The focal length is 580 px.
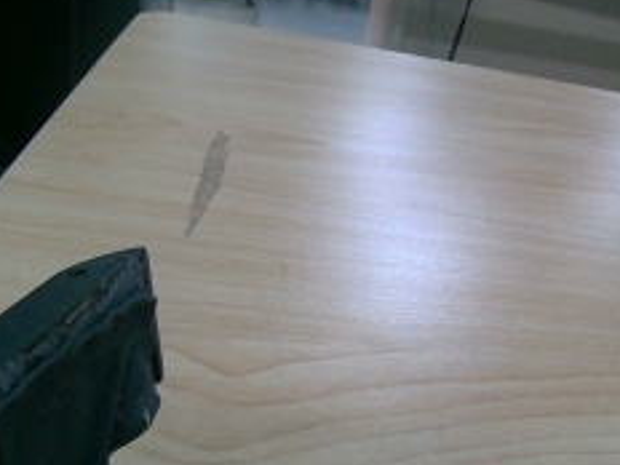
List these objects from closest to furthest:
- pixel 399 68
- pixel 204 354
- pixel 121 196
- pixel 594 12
pixel 204 354, pixel 121 196, pixel 399 68, pixel 594 12

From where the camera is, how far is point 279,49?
0.424 metres

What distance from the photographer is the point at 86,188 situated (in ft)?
0.775

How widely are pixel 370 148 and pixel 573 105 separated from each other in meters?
0.224

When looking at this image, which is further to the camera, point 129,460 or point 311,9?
point 311,9

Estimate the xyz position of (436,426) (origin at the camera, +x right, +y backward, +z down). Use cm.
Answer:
(3.6, -15.7, 5.4)

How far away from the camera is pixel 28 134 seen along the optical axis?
1.302 meters

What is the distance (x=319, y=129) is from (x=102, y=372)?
0.257 m

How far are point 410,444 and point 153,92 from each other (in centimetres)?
24.3

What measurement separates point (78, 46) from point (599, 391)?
4.074 ft

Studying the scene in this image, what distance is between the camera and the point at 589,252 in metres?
0.248

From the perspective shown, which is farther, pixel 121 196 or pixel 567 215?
pixel 567 215

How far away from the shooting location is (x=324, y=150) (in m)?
0.295

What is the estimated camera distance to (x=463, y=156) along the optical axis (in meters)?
0.316

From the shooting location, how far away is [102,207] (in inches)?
8.94

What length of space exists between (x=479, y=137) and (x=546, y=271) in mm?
136

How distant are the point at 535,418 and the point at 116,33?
1.314 m

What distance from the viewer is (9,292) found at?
0.183m

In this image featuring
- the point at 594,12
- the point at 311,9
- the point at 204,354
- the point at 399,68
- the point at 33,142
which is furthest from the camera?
the point at 311,9

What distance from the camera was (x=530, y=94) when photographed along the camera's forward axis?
43.8 cm

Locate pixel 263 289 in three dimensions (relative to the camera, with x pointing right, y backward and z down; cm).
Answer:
(-1.5, -19.8, 1.9)

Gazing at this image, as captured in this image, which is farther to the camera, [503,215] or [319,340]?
[503,215]

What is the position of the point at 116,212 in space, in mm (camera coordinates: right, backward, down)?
(-70, -225, -7)
